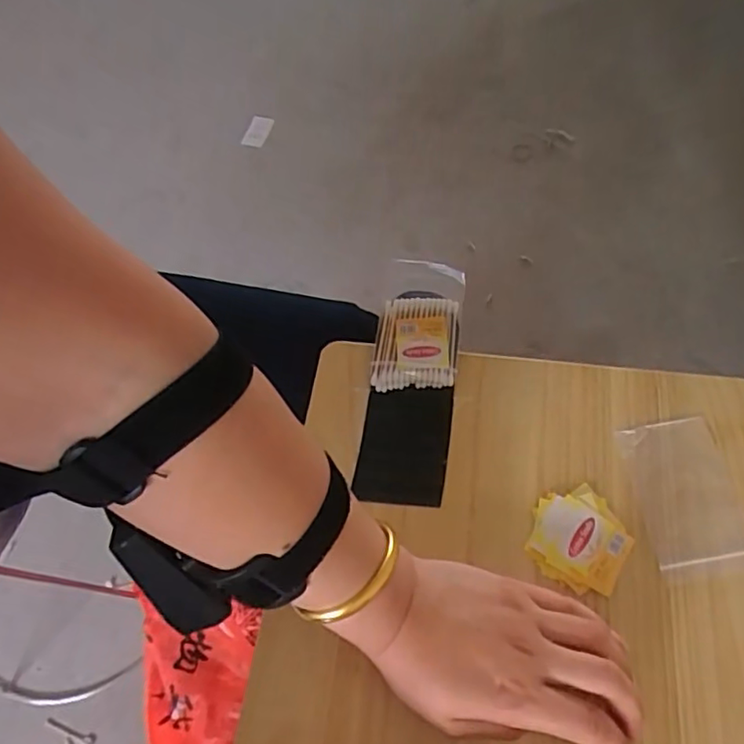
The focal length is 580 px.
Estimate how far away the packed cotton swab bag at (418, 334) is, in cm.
45.7
